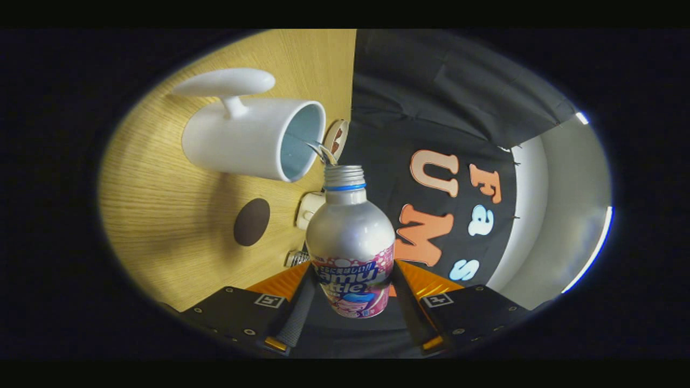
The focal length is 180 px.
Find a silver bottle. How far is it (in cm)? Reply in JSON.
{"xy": [350, 237], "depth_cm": 10.3}
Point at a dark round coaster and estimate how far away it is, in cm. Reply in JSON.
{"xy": [252, 221], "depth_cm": 26.0}
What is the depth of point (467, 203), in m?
0.794
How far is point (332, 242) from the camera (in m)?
0.104
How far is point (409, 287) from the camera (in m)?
0.095
